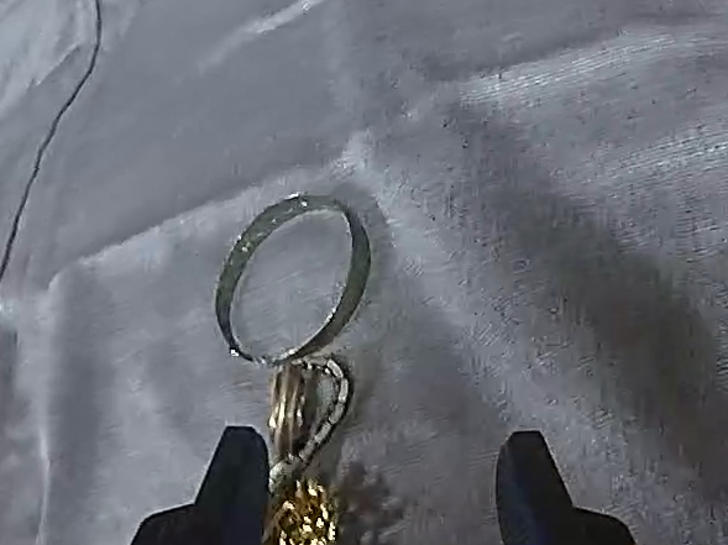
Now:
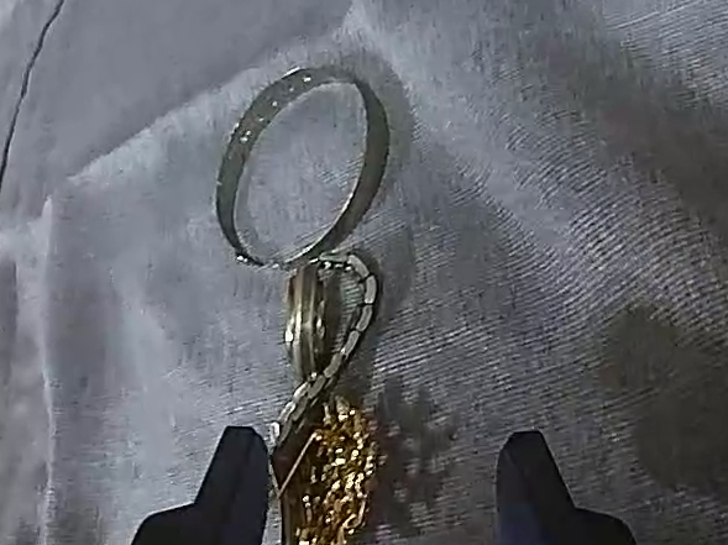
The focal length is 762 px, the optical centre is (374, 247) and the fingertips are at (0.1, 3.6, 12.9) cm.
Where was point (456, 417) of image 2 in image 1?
[405, 498]
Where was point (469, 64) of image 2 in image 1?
[441, 209]
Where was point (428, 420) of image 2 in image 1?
[382, 500]
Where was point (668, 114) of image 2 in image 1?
[599, 265]
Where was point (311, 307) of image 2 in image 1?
[293, 399]
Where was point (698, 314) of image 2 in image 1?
[603, 427]
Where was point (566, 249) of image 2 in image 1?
[505, 368]
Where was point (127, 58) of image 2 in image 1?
[139, 156]
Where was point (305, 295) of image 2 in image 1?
[289, 389]
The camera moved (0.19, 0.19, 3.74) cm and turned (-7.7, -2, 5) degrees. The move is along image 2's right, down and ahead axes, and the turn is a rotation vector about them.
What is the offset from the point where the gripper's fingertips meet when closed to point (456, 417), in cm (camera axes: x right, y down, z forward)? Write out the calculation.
Same point in image 1: (405, 498)
Lens distortion: too large to triangulate
Depth by eye ≈ 16.0 cm
Right of the camera = (x - centre x) · depth / focal length = (456 - 374) · 16.0 / 762 = 1.7 cm
Down from the camera = (y - centre y) · depth / focal length = (417 - 247) · 16.0 / 762 = 3.6 cm
From the fingertips = (right, down, depth) - fingertips = (1.7, 3.6, 16.0) - (0.1, 3.6, 12.9) = (1.6, 0.0, 3.1) cm
Is that point where the fingertips would close? no
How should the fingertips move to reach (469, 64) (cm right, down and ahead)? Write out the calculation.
Same point in image 1: (441, 209)
Lens distortion: too large to triangulate
Depth by eye ≈ 19.0 cm
Right of the camera = (x - centre x) · depth / focal length = (469 - 374) · 19.0 / 762 = 2.4 cm
Down from the camera = (y - centre y) · depth / focal length = (64 - 247) · 19.0 / 762 = -4.6 cm
From the fingertips = (right, down, depth) - fingertips = (2.4, -4.6, 19.0) - (0.1, 3.6, 12.9) = (2.3, -8.2, 6.1) cm
Is that point where the fingertips would close? no
